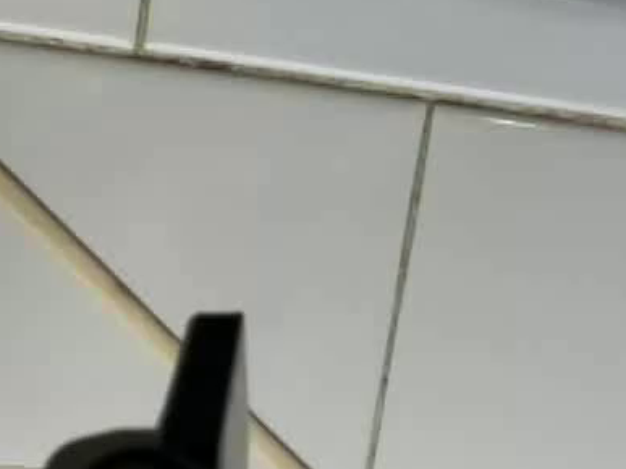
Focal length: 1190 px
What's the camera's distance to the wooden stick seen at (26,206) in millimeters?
274

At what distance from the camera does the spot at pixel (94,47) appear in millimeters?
268

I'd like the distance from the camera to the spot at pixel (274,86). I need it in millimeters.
278

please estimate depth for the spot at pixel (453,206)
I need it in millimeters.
292

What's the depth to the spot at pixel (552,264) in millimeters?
299

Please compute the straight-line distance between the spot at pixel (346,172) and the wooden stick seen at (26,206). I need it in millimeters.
75

